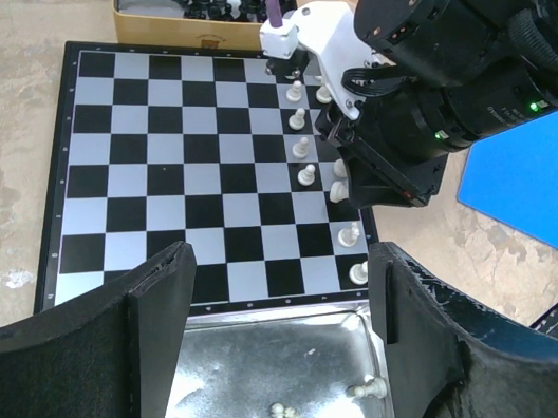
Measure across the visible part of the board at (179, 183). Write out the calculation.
Physical span: about 24.3 cm
Edge pixels: (49, 176), (329, 191)
Apparent span = sqrt((329 - 49)^2 + (191 - 176)^2) = 280 px
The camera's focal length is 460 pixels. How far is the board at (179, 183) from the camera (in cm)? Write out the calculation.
Depth = focal length * physical span / apparent span = 460 * 24.3 / 280 = 39.9 cm
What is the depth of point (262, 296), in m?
0.37
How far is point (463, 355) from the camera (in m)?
0.07
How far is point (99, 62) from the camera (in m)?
0.44
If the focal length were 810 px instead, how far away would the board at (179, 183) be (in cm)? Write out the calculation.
Depth = focal length * physical span / apparent span = 810 * 24.3 / 280 = 70.3 cm
